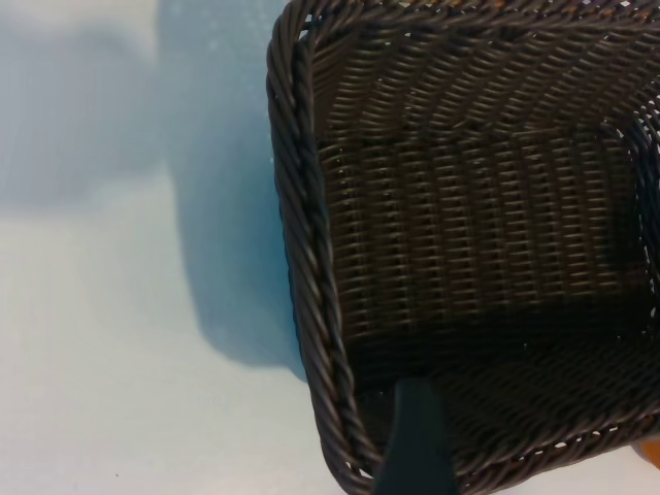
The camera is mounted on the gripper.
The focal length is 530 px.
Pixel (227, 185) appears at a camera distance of 20.9 centimeters.
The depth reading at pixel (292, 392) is 21.8 centimeters.
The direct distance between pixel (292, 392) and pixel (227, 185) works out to 8.8 centimeters.
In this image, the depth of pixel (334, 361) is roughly 15.0 centimeters.
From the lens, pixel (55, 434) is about 18.3 centimeters away.
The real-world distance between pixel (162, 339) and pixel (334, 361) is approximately 8.0 centimeters.
